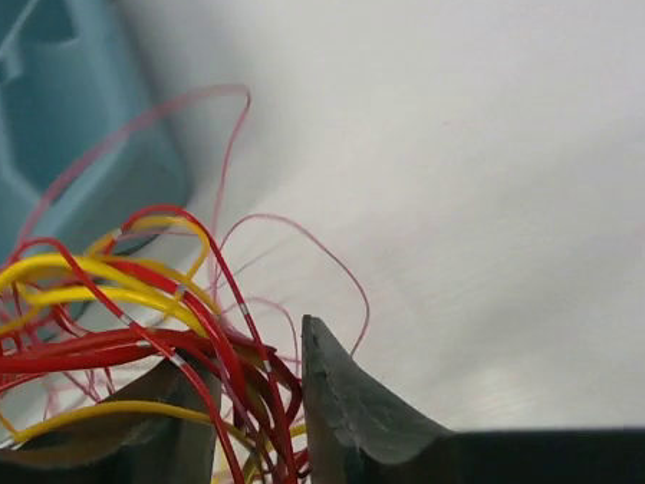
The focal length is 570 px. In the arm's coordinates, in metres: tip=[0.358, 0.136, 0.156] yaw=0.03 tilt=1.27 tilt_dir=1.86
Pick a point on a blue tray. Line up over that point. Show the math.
Blue tray: at (30, 73)
Going straight down, the gripper lands at: (466, 374)
Offset right in the image ~ -0.317 m
Offset up in the image ~ 0.267 m
Image right, in the arm's axes = (cos(yaw), sin(yaw)) = (cos(0.03), sin(0.03)) = (1.000, 0.030)
Image up, in the arm's axes = (-sin(yaw), cos(yaw)) = (-0.030, 1.000)
Move = offset right * image right + offset up * image up = -0.317 * (1.000, 0.030) + 0.267 * (-0.030, 1.000) = (-0.325, 0.257) m
Target = tip + move = (0.358, 0.136) + (-0.325, 0.257) = (0.033, 0.393) m
Distance to move = sqrt((-0.325)**2 + 0.257**2) = 0.414 m
Lined up before the move (within 0.02 m)? 0.414 >= 0.02, so no
